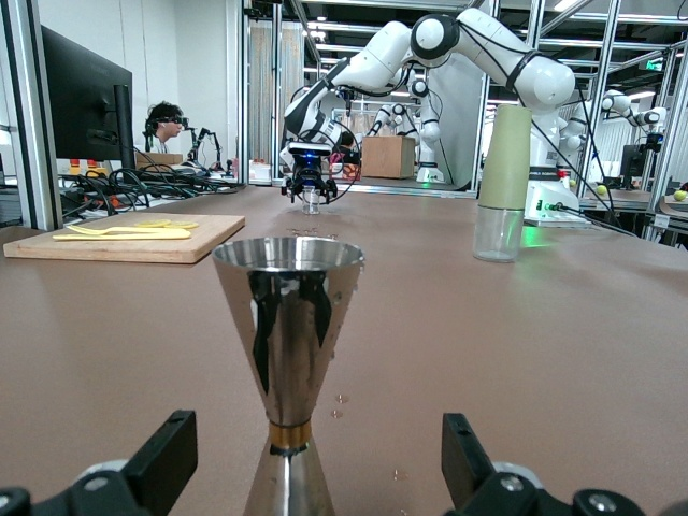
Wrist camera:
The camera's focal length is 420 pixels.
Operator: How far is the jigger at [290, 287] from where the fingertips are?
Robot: 0.077 m
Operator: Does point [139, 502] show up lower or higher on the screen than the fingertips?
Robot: lower
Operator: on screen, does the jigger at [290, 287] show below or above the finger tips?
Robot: above
